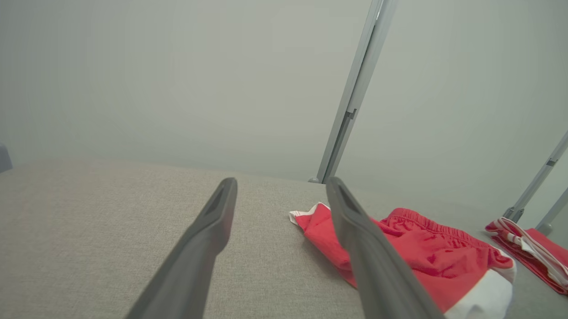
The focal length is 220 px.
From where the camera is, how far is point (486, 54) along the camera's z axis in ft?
2.31

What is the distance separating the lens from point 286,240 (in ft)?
0.97

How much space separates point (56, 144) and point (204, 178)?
0.53 meters

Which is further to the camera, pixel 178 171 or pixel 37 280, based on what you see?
pixel 178 171

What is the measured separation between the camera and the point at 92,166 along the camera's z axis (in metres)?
0.38

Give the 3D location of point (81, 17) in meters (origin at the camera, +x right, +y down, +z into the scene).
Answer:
(-0.471, -0.331, 0.489)

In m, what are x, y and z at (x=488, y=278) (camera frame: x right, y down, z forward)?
(0.213, 0.124, 0.227)

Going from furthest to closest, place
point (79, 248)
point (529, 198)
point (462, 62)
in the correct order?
point (529, 198), point (462, 62), point (79, 248)

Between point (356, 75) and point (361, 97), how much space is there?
73 mm

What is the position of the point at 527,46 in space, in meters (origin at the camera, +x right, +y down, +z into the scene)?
(0.830, -0.386, 0.706)

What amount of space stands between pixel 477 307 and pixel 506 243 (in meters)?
0.31

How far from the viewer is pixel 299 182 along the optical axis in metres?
0.47

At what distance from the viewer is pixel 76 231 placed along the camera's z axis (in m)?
0.25

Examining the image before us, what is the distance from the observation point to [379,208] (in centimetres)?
43.3

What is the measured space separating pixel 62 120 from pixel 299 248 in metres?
0.71

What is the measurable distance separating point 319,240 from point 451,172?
88.0 cm

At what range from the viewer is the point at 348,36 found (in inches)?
24.63

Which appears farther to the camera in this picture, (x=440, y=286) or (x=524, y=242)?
(x=524, y=242)

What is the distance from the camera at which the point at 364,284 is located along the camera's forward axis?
0.224ft

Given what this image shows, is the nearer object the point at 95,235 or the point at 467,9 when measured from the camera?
the point at 95,235

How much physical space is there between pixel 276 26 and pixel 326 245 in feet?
1.83

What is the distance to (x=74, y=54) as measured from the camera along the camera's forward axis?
0.52 metres

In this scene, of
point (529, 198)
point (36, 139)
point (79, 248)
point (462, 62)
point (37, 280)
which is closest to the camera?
point (37, 280)
